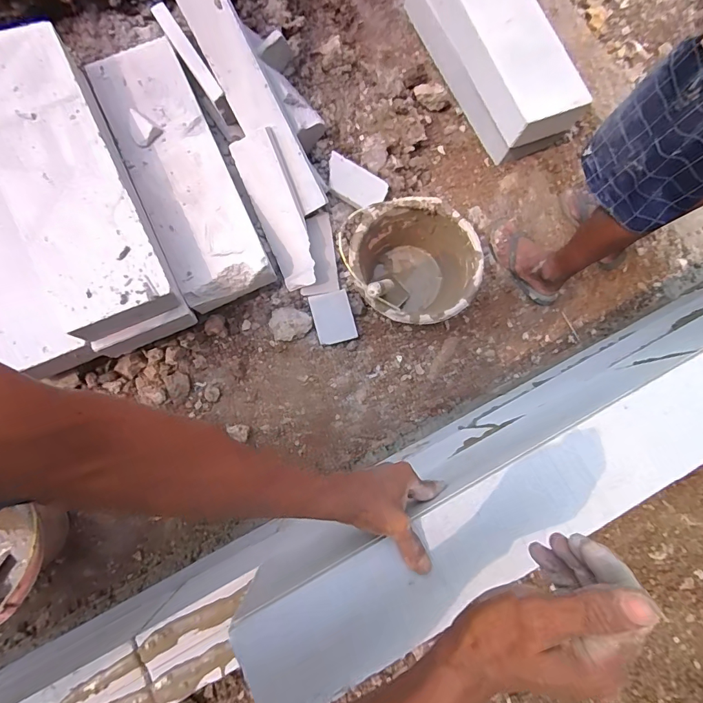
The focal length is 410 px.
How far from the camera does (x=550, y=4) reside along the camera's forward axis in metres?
1.220

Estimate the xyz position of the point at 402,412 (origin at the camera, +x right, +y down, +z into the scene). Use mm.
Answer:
(126, 152, 1017)

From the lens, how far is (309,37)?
3.515 feet

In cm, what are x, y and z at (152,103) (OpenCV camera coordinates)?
(-42.7, -53.2, 87.6)

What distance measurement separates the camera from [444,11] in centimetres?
114.3

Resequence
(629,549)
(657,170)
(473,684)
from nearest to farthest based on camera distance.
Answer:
(473,684), (657,170), (629,549)

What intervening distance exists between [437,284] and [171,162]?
26.54 inches

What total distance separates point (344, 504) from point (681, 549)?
3.421 ft

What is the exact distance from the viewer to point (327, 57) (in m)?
1.070

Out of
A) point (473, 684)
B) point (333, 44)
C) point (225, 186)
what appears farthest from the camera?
point (333, 44)

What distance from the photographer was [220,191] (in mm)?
879

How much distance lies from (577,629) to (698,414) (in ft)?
1.178

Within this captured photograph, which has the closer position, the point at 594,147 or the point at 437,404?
the point at 594,147

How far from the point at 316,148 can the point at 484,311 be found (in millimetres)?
591

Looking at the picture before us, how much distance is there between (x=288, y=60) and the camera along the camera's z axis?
98.8cm

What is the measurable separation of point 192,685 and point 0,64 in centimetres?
107.1

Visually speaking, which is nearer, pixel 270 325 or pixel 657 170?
pixel 657 170

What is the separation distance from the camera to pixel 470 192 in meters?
1.111

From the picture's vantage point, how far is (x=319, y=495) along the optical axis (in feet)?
1.180

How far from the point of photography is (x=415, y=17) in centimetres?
120.6

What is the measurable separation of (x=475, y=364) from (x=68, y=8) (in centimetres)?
120.6

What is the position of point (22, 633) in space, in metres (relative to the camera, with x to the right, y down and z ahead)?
(-0.695, 0.596, 0.864)
